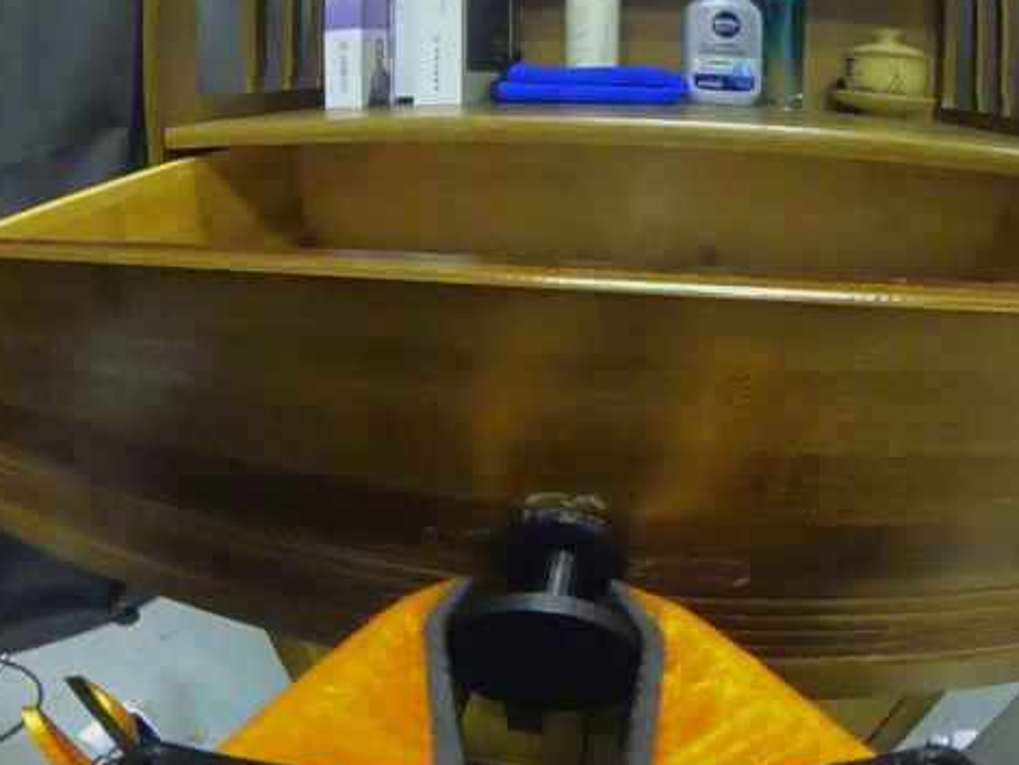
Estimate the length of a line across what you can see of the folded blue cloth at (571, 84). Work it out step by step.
True size ~ 13.4 cm
Edges: (495, 84), (686, 84)
Size in the image = 686 - 495 = 191 px
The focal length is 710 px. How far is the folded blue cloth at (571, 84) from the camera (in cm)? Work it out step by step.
Distance from the camera = focal length * true size / size in the image = 710 * 13.4 / 191 = 49.8 cm
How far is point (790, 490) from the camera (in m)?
0.142
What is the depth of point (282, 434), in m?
0.153
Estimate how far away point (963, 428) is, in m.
0.132
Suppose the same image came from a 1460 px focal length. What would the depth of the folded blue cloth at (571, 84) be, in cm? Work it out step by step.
Distance from the camera = focal length * true size / size in the image = 1460 * 13.4 / 191 = 102.4 cm
